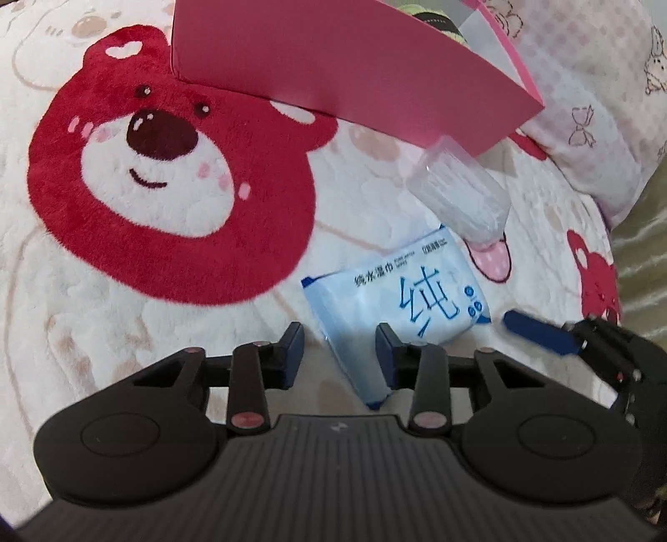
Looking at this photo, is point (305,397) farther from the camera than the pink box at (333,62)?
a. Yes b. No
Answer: b
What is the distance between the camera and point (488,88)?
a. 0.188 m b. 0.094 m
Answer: a
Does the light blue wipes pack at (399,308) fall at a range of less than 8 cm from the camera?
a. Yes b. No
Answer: b
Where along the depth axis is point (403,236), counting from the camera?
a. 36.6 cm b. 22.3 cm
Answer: b
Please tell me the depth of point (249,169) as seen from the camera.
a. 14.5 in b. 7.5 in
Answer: b
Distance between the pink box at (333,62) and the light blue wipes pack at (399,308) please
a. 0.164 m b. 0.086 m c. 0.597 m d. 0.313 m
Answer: a
